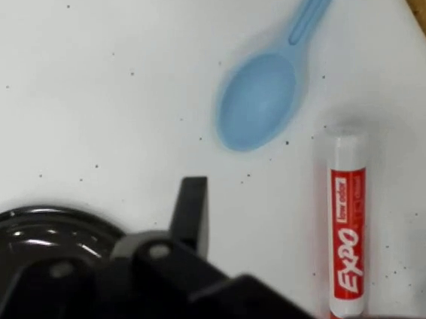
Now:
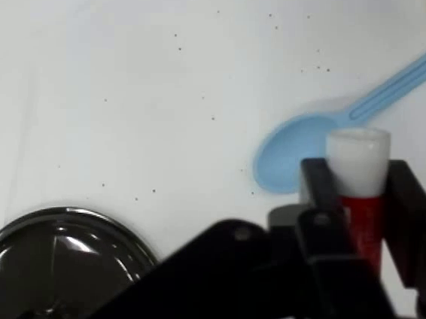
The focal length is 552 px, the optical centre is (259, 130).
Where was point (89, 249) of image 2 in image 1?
[50, 243]
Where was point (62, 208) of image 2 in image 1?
[7, 213]
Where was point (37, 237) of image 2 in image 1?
out of view
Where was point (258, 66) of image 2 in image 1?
[161, 1]
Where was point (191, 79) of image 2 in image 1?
[92, 36]
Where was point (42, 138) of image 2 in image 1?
out of view
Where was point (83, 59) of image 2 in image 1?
out of view
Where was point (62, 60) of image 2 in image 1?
out of view
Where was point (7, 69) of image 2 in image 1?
out of view
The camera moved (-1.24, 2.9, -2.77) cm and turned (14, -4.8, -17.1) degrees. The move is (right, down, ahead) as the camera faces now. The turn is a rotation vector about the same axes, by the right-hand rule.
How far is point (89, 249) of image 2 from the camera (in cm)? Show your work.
In image 1: (50, 243)
Lens distortion: small
With the camera's turn undone = (50, 243) rotated by (-14, 4.8, 17.1) degrees = (44, 321)
Shift in y = 321 - 249 = 72 px
Pixels from centre = 321 - 130 = 191 px
Depth = (focal length × move down - pixels from centre × move ahead) / shift = (552 × 2.9 - 191 × (-2.77)) / 72 = (1600.8 - (-529.07)) / 72 = 2129.87 / 72 = 29.6 cm
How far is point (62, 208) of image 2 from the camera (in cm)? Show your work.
In image 1: (7, 213)
Lens distortion: small
With the camera's turn undone = (7, 213) rotated by (-14, 4.8, 17.1) degrees = (16, 276)
Shift in y = 276 - 208 = 68 px
Pixels from centre = 276 - 130 = 146 px
Depth = (focal length × move down - pixels from centre × move ahead) / shift = (552 × 2.9 - 146 × (-2.77)) / 68 = (1600.8 - (-404.42)) / 68 = 2005.22 / 68 = 29.5 cm
